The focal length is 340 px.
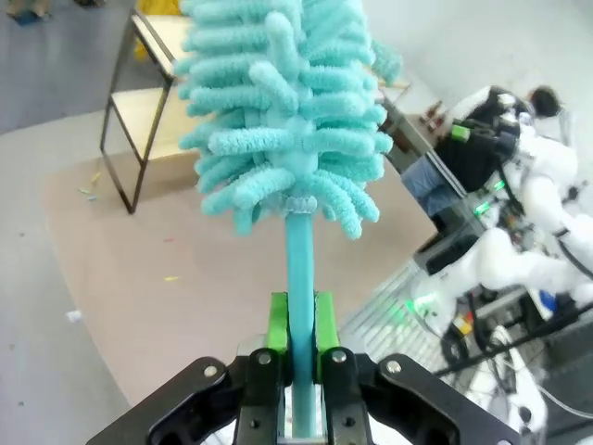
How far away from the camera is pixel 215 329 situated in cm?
62.0

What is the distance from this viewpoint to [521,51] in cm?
264.0

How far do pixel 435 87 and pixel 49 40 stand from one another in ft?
12.652

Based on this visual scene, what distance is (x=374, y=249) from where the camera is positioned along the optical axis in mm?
994

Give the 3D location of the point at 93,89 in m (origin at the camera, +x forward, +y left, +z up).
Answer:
(1.832, 1.371, 0.927)

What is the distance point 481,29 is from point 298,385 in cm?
403.0

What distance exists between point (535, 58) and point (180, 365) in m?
3.929

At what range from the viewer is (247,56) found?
0.315ft

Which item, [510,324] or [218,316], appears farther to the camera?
[510,324]

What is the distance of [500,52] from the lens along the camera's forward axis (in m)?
2.789

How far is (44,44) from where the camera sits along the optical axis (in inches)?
68.23

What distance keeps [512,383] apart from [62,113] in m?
2.714

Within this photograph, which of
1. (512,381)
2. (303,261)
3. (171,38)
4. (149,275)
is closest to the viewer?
(303,261)

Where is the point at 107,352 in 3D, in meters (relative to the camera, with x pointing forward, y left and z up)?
(0.486, 0.327, -0.214)

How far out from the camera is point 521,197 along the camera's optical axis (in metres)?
0.717

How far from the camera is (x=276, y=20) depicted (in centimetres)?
8.6

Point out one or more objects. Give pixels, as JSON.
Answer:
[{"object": "shelves", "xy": [149, 115]}]

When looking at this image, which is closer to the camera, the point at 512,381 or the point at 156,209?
the point at 156,209
